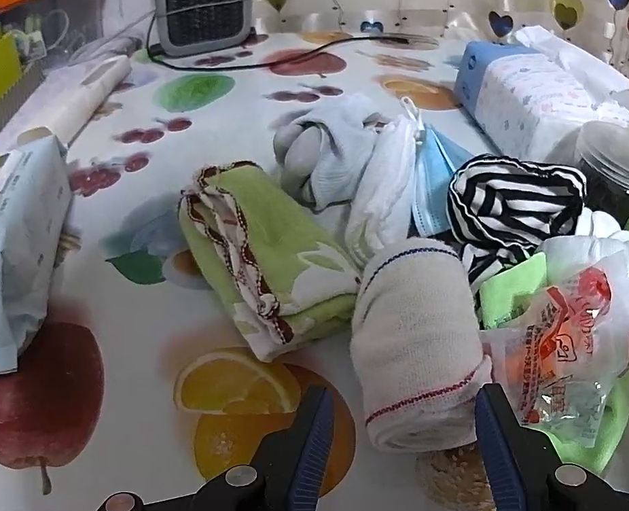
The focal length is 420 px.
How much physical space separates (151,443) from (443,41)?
1.842 feet

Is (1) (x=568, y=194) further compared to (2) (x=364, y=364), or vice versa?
(1) (x=568, y=194)

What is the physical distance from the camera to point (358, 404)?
6.24 inches

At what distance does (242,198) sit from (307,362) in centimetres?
8.2

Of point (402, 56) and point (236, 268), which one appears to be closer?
point (236, 268)

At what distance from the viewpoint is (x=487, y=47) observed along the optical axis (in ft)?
0.974

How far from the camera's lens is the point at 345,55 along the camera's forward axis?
0.441m

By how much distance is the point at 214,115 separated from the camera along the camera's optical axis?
13.29 inches

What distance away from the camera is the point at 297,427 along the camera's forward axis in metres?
0.096

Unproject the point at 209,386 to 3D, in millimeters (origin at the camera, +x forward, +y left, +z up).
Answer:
(168, 46, -54)

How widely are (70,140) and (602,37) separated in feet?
2.676

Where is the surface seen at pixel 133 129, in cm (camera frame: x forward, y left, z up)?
(33.3, 16.2, 11.0)

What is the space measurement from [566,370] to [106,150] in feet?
1.139

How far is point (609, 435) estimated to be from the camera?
11.5 cm

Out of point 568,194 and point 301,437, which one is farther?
point 568,194

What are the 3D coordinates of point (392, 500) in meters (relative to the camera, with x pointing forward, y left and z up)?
(0.130, -0.025, -0.088)

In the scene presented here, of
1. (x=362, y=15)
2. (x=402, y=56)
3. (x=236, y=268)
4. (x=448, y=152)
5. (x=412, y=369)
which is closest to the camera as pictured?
(x=412, y=369)

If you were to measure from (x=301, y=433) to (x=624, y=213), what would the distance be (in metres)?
0.215

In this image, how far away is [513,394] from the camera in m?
0.123

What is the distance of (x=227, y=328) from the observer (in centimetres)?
18.8

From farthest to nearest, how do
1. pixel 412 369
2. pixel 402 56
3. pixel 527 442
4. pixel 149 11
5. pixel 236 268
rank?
pixel 149 11
pixel 402 56
pixel 236 268
pixel 412 369
pixel 527 442

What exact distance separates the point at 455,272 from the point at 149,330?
0.141m

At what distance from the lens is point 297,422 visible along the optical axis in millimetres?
99
